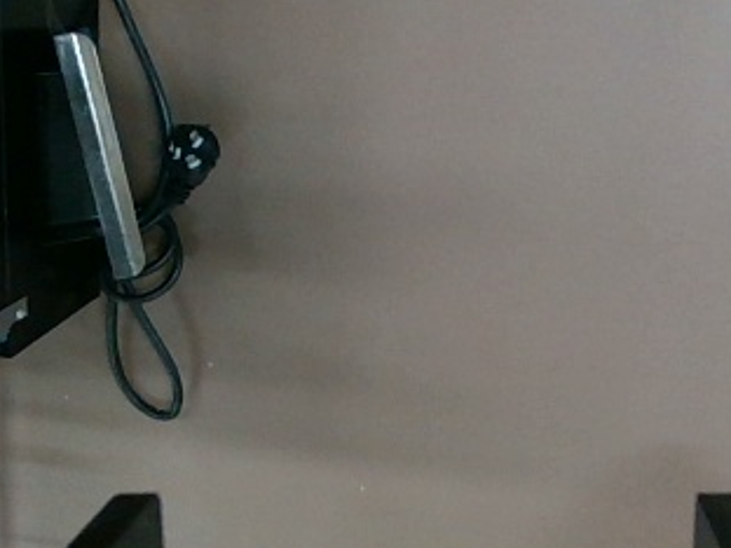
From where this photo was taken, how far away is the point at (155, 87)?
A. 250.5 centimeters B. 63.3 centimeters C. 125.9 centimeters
B.
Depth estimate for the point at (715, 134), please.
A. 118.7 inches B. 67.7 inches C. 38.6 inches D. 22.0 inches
D.
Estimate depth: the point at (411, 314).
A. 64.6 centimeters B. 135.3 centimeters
A.
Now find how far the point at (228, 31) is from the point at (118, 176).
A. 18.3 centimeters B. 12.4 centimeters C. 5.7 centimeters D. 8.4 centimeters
B.
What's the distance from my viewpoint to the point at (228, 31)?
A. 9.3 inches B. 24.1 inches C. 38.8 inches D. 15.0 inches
B.
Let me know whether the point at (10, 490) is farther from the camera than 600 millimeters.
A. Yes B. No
A.
